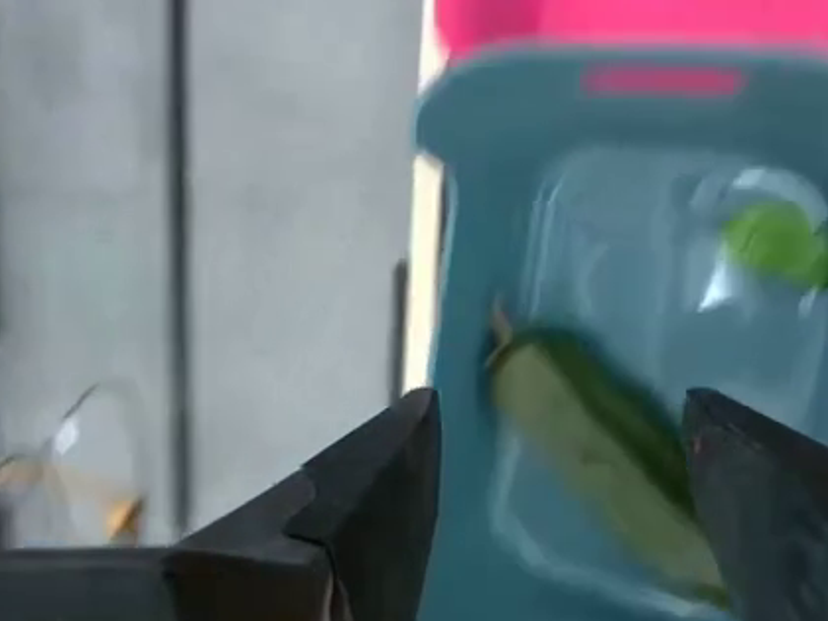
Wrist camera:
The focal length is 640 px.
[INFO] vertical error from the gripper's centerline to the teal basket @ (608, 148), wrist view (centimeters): up: 3.0
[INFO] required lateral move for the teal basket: right
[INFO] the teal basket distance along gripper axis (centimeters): 15.3
